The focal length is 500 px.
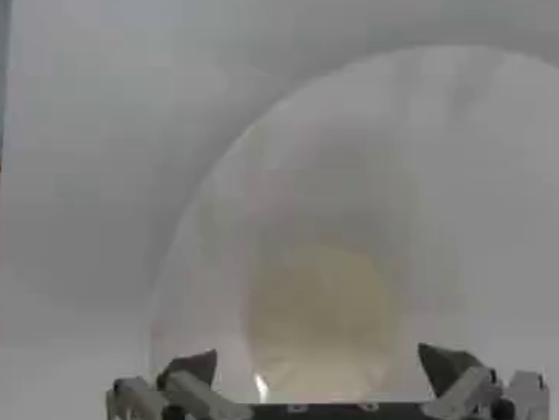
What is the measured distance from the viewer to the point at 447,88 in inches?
9.77

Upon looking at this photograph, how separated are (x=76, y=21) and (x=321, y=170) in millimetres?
142

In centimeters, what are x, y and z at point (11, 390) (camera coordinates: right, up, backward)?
(-13.4, -9.0, -24.5)

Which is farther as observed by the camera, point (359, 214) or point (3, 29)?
point (3, 29)

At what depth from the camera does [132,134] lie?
0.253 m

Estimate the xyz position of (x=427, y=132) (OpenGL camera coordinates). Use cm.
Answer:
(7.6, 3.9, -25.3)

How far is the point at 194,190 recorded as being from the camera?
0.254 meters

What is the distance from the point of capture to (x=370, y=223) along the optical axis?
252mm

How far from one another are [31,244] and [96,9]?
121 millimetres

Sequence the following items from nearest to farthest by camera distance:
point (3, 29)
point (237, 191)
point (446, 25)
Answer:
point (237, 191)
point (446, 25)
point (3, 29)

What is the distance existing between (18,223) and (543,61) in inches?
11.41

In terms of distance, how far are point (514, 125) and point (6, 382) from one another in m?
0.290

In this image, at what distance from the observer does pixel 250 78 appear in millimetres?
259

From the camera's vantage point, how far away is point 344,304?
0.820 ft

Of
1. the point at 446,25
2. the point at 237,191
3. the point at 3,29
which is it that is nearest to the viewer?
the point at 237,191

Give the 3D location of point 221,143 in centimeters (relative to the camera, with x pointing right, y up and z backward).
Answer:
(-2.9, 3.3, -25.6)

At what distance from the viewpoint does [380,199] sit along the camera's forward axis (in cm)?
25.3

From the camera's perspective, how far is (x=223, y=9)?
0.259 metres

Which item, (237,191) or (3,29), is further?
(3,29)

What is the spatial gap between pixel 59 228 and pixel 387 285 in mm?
168

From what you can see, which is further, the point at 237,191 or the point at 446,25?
the point at 446,25

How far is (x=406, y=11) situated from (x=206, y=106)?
4.65 inches

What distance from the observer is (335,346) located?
0.816 ft
